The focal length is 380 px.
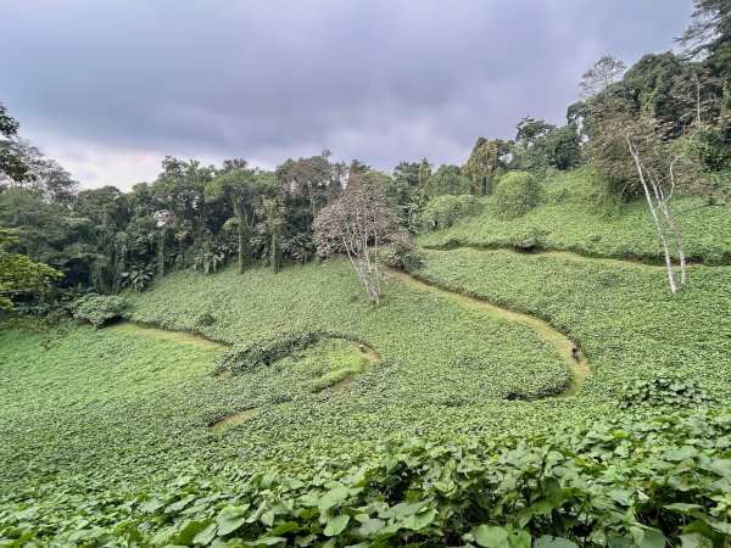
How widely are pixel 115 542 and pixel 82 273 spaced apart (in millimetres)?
39032

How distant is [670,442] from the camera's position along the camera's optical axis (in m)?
2.98

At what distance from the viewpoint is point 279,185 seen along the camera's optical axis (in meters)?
29.6

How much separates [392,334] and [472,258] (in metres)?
8.44

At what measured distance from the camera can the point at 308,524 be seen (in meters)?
1.72

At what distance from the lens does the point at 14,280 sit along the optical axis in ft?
29.5

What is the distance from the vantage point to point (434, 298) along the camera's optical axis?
786 inches

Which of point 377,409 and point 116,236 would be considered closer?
point 377,409

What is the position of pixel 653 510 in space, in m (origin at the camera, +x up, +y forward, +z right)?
(-1.07, 1.73, 1.30)

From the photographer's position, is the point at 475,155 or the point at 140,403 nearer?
the point at 140,403

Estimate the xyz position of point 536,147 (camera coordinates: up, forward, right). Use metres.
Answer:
(10.91, 33.03, 14.81)

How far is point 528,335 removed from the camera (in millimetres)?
14508

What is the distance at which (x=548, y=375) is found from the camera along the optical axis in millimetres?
11375

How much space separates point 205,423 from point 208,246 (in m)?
23.7

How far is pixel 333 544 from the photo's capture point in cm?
152

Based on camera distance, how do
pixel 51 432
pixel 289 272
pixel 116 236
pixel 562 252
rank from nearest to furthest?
pixel 51 432 → pixel 562 252 → pixel 289 272 → pixel 116 236

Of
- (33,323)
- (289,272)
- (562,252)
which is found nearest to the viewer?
(33,323)

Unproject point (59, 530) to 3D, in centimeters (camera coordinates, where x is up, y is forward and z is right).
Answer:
(-215, 320, -257)

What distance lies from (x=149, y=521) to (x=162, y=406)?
12650 millimetres

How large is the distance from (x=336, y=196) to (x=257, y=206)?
7527 millimetres

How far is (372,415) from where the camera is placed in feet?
32.0

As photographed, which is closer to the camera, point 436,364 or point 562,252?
point 436,364

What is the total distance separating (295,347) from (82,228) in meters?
28.1
